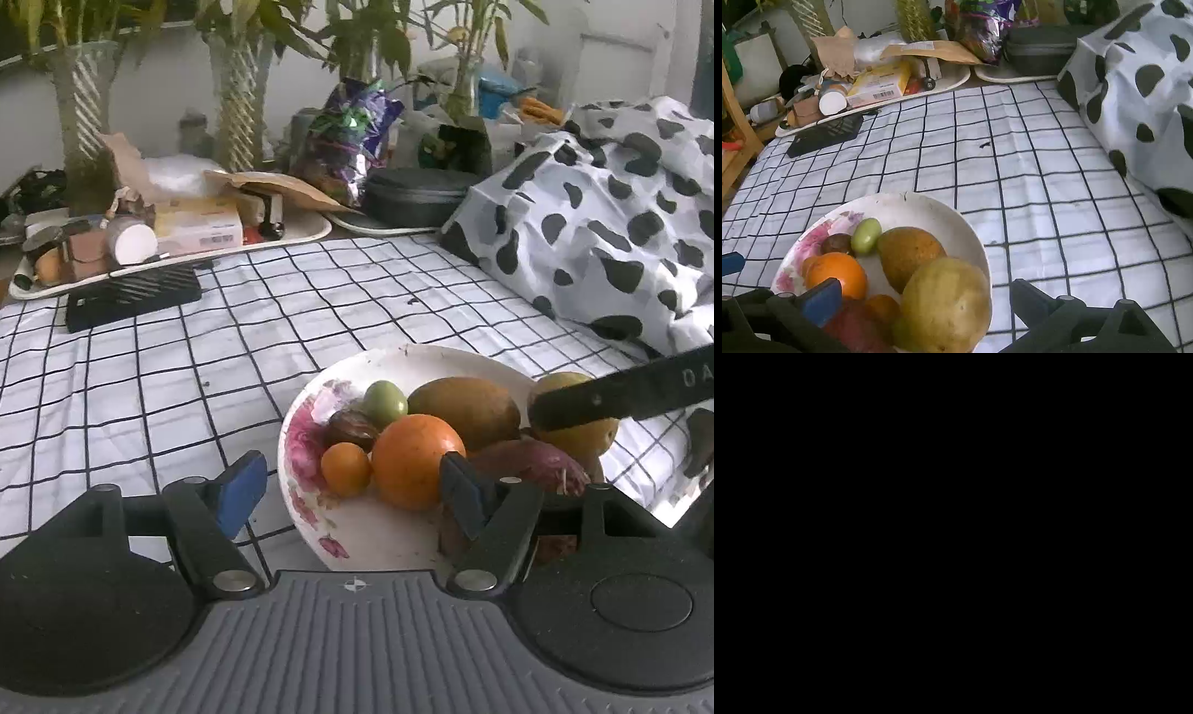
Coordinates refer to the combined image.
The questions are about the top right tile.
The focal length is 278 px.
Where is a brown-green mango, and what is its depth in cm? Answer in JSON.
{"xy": [909, 251], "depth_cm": 20.4}
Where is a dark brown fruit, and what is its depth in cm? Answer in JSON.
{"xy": [836, 242], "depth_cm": 25.1}
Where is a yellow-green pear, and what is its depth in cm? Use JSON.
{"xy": [946, 307], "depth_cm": 12.1}
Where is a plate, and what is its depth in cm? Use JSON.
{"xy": [959, 223], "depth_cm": 22.3}
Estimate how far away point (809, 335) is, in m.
0.06
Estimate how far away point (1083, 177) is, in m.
0.25
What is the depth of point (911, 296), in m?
0.13
